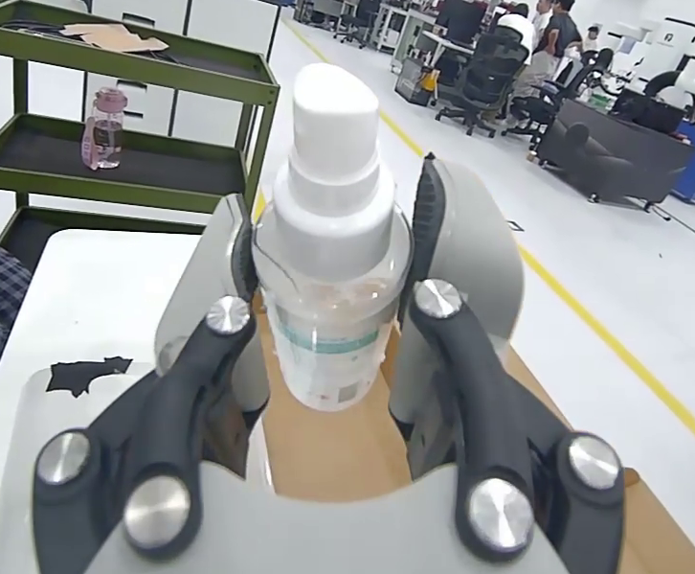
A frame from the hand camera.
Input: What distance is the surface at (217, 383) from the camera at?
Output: From the viewpoint of this photo, the surface at (217, 383) is 8 cm away.
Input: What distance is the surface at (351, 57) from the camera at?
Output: From the viewpoint of this photo, the surface at (351, 57) is 504 cm away.
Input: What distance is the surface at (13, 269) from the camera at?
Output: From the viewpoint of this photo, the surface at (13, 269) is 72 cm away.
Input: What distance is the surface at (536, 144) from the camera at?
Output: From the viewpoint of this photo, the surface at (536, 144) is 386 cm away.
